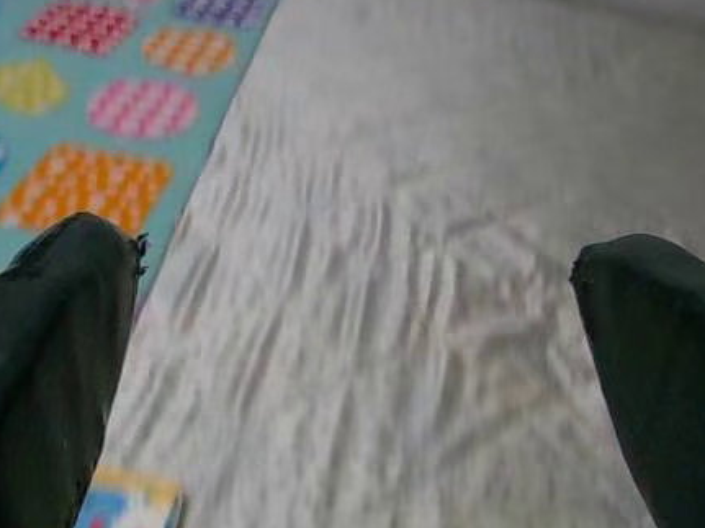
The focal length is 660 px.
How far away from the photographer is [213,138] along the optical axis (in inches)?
29.22

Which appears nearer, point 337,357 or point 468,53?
point 337,357

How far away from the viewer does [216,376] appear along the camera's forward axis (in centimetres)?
50.6

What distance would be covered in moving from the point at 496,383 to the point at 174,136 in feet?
1.418

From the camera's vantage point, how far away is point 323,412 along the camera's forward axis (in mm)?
502

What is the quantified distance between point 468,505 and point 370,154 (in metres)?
0.426

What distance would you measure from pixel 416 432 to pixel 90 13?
0.750 meters

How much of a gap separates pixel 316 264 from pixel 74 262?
0.544 meters

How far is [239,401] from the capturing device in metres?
0.494

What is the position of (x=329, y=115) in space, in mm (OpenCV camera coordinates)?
(-29, -186, 827)

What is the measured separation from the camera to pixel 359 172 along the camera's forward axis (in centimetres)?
74.6

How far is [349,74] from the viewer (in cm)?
92.0

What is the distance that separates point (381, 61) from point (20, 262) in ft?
3.117

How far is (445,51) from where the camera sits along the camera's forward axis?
1.039m

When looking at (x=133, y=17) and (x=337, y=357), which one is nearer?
(x=337, y=357)

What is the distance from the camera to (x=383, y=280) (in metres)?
0.622

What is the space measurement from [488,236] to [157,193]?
34.1cm

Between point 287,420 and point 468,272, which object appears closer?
point 287,420

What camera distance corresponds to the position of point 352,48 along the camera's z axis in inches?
38.87

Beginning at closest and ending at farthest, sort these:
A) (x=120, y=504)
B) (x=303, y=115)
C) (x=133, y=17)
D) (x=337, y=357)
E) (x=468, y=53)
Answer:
(x=120, y=504) → (x=337, y=357) → (x=303, y=115) → (x=133, y=17) → (x=468, y=53)

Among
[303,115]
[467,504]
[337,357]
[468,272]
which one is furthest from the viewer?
[303,115]

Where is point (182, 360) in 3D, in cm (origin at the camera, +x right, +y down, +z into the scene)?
(-13.0, 7.4, 50.9)

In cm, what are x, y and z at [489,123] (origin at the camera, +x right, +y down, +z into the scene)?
(18.2, -18.6, 88.9)
